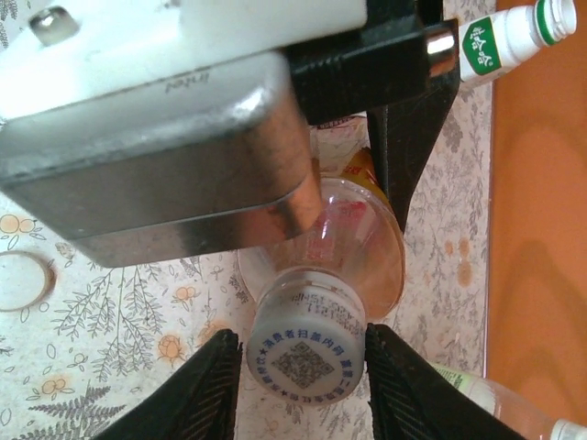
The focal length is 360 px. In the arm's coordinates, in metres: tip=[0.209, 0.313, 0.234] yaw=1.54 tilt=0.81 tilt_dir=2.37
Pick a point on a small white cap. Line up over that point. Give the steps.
Small white cap: at (25, 277)
Where the gripper would land: (302, 342)
Offset right in the picture ≈ -0.070 m
Offset up in the picture ≈ 0.012 m
Picture right, in the arm's axes = (cos(yaw), sin(yaw)) = (cos(1.54), sin(1.54)) = (0.031, 1.000)
Picture up, in the arm's axes = (-sin(yaw), cos(yaw)) = (-1.000, 0.031)
Move = offset right * picture right + offset up * picture up = -0.070 * (0.031, 1.000) + 0.012 * (-1.000, 0.031) = (-0.014, -0.070) m
New position = tip + move = (0.209, 0.313) + (-0.014, -0.070) = (0.195, 0.243) m
Length of the move = sqrt((-0.014)^2 + (-0.070)^2) = 0.071 m
Lined up already (within 0.02 m)? 0.071 >= 0.02, so no
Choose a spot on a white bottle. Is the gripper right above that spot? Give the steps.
White bottle: at (504, 38)
Where the gripper would land: (302, 342)
Offset right in the picture ≈ 0.269 m
Offset up in the picture ≈ 0.215 m
Picture right, in the arm's axes = (cos(yaw), sin(yaw)) = (cos(1.54), sin(1.54)) = (0.031, 1.000)
Picture up, in the arm's axes = (-sin(yaw), cos(yaw)) = (-1.000, 0.031)
Move = offset right * picture right + offset up * picture up = 0.269 * (0.031, 1.000) + 0.215 * (-1.000, 0.031) = (-0.207, 0.276) m
New position = tip + move = (0.209, 0.313) + (-0.207, 0.276) = (0.002, 0.589) m
Length of the move = sqrt((-0.207)^2 + 0.276^2) = 0.345 m
Lined up (within 0.02 m)? 0.345 >= 0.02, so no
